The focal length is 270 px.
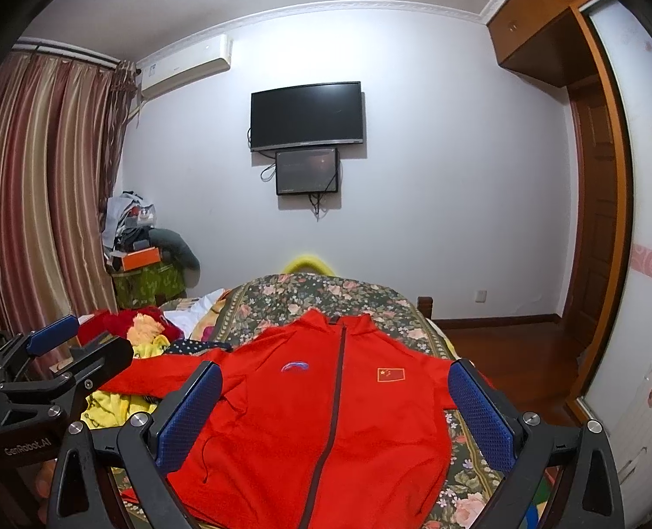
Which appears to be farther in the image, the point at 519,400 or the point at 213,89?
the point at 213,89

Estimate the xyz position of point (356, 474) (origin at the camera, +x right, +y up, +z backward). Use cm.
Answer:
(3.7, -27.2, -26.6)

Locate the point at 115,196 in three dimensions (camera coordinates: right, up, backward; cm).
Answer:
(-183.1, 62.4, -173.4)

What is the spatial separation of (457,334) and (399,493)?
1735 mm

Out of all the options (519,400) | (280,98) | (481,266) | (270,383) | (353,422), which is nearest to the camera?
(353,422)

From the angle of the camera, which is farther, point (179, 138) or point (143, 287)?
point (179, 138)

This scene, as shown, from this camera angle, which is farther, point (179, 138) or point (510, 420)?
point (179, 138)

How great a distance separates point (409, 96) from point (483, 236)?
1.097m

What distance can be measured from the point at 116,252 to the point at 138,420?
209.9 cm

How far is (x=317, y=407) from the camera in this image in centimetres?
46.6

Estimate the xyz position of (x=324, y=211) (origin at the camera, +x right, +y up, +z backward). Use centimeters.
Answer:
(-0.8, 35.0, -175.4)

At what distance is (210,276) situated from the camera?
6.476 feet

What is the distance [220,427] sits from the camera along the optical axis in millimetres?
406

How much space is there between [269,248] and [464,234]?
1.369 metres

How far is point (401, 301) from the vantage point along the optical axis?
1.021 metres

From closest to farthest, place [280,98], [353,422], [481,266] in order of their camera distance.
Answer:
[353,422] < [280,98] < [481,266]

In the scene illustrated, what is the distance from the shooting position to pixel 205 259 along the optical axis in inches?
76.60

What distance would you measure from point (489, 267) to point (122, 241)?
2.698 meters

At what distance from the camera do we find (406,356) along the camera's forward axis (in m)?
0.604

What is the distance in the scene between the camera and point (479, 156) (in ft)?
4.967

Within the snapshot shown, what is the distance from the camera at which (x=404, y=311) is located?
2.942ft

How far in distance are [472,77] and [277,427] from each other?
2231mm

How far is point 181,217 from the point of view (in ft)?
6.182
